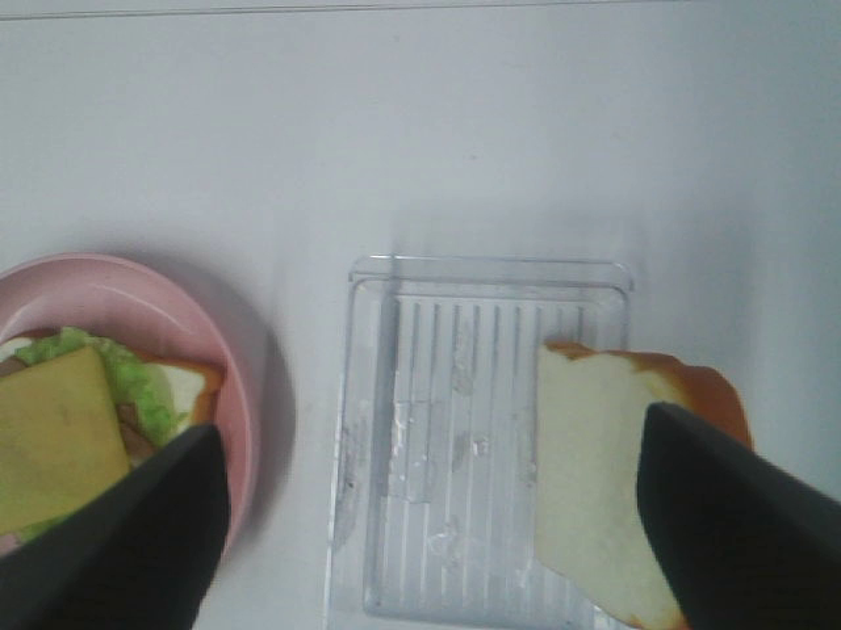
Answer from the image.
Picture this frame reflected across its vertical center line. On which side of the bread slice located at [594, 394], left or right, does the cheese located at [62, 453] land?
Right.

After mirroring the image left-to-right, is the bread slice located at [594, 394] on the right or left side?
Left.

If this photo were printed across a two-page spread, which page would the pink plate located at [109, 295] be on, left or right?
Left.

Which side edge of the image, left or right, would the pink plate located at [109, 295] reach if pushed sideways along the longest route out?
Right.

